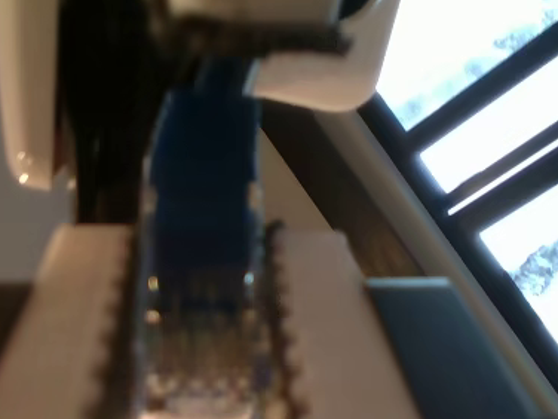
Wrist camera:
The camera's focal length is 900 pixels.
How far away from the viewer does the spot at pixel (413, 94) sit? (in metres) A rough figure will do. Approx. 2.5 metres.
What's the z-distance of the spot at pixel (533, 155) from the camera? (in metres) A rough figure will do. Approx. 2.5 metres.
How distant is the spot at pixel (413, 94) from the spot at pixel (520, 254)? (in metres) A rough figure will do. Approx. 0.6 metres.
What's the spatial distance between the spot at pixel (469, 158) and the spot at pixel (536, 180)? (in metres) A rough figure will do. Approx. 0.2 metres.
Depth estimate for the spot at pixel (483, 170), please. (in metres) A rough figure will do. Approx. 2.5 metres.
For this image, determine the depth of the spot at pixel (520, 254). (in metres) A rough figure will do. Approx. 2.7 metres.
Let me know the depth of the spot at pixel (180, 242). (in metres) A rough figure will do. Approx. 0.1 metres.
